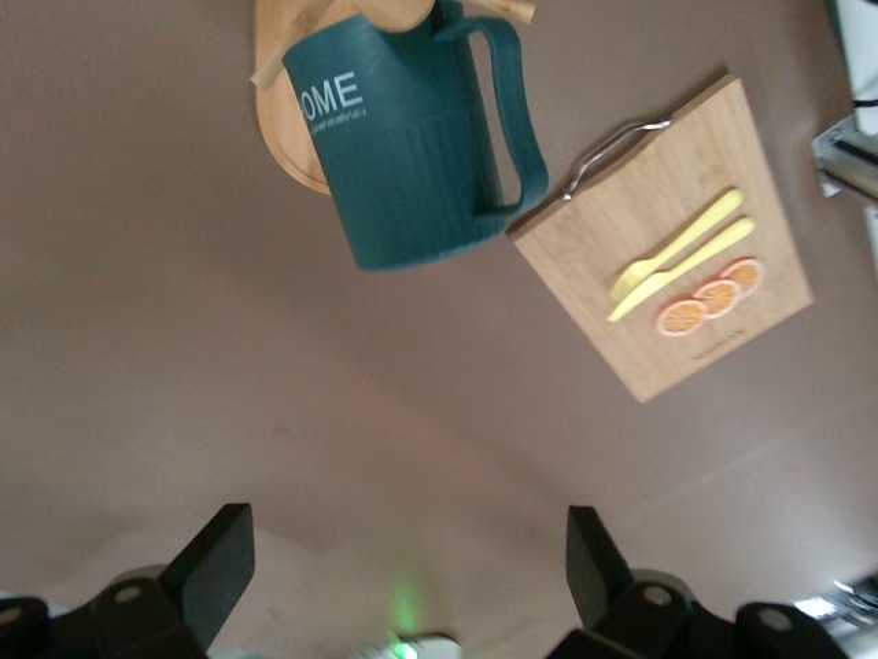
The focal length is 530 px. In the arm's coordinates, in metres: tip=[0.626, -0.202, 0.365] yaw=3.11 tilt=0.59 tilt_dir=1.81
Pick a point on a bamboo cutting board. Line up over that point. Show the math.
Bamboo cutting board: pixel (626, 213)
Going straight down, the gripper lands at: (350, 150)
Offset right in the image ≈ 0.259 m
Offset up in the image ≈ -0.076 m
Image right, in the arm's axes = (cos(yaw), sin(yaw)) = (cos(3.11), sin(3.11)) = (-1.000, 0.032)
Image up, in the arm's axes = (-sin(yaw), cos(yaw)) = (-0.032, -1.000)
Move = offset right * image right + offset up * image up = 0.259 * (-1.000, 0.032) + (-0.076) * (-0.032, -1.000) = (-0.257, 0.084) m
New position = tip + move = (0.626, -0.202) + (-0.257, 0.084) = (0.369, -0.118) m
Distance to move = sqrt((-0.257)^2 + 0.084^2) = 0.270 m
Lined up already (within 0.02 m)? 0.270 >= 0.02, so no
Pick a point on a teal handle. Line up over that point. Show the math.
Teal handle: pixel (504, 44)
Going straight down, the gripper lands at: (350, 150)
Offset right in the image ≈ 0.055 m
Offset up in the image ≈ 0.117 m
Image right, in the arm's axes = (cos(yaw), sin(yaw)) = (cos(3.11), sin(3.11)) = (-1.000, 0.032)
Image up, in the arm's axes = (-sin(yaw), cos(yaw)) = (-0.032, -1.000)
Move = offset right * image right + offset up * image up = 0.055 * (-1.000, 0.032) + 0.117 * (-0.032, -1.000) = (-0.059, -0.115) m
New position = tip + move = (0.626, -0.202) + (-0.059, -0.115) = (0.567, -0.317) m
Distance to move = sqrt((-0.059)^2 + (-0.115)^2) = 0.129 m
Lined up already (within 0.02 m)? 0.129 >= 0.02, so no
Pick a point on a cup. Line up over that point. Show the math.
Cup: pixel (391, 106)
Going straight down, the gripper lands at: (350, 150)
Offset right in the image ≈ 0.014 m
Offset up in the image ≈ 0.097 m
Image right, in the arm's axes = (cos(yaw), sin(yaw)) = (cos(3.11), sin(3.11)) = (-1.000, 0.032)
Image up, in the arm's axes = (-sin(yaw), cos(yaw)) = (-0.032, -1.000)
Move = offset right * image right + offset up * image up = 0.014 * (-1.000, 0.032) + 0.097 * (-0.032, -1.000) = (-0.017, -0.097) m
New position = tip + move = (0.626, -0.202) + (-0.017, -0.097) = (0.609, -0.299) m
Distance to move = sqrt((-0.017)^2 + (-0.097)^2) = 0.098 m
Lined up already (within 0.02 m)? 0.098 >= 0.02, so no
